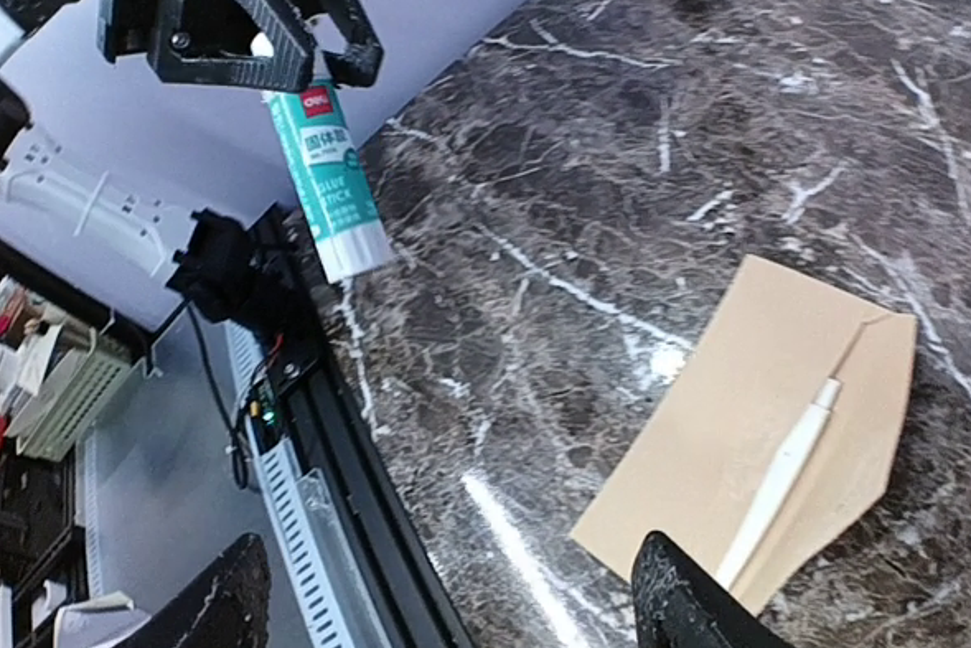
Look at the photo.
Taking image rows numbered from the top, is the row of the glue tube minus the row of the envelope negative or positive? Negative.
Treating the picture as a map oriented with north at the top, which is further south: the envelope or the glue tube? The envelope.
After giving the photo a quarter turn to the left, is the gripper above or below the envelope? Below.
Rotate the picture 270 degrees clockwise. Does the glue tube end up below or above the envelope? Below.
Suppose the lens is sharp at the distance of the glue tube. Is the envelope blurry from being behind the focus or in front of the focus? Behind the focus.
